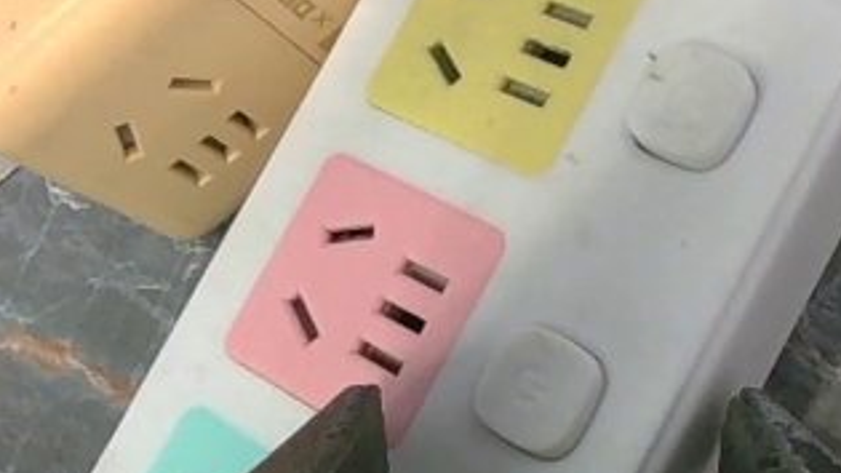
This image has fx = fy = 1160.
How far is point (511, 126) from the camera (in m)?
0.16
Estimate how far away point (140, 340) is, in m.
0.21
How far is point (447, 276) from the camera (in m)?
0.15
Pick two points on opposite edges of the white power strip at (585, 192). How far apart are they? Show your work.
Actual size ≈ 7.8 cm
Endpoints: (330, 59), (803, 307)
Size in the image = √((803 − 330)² + (307 − 59)²) = 534 px
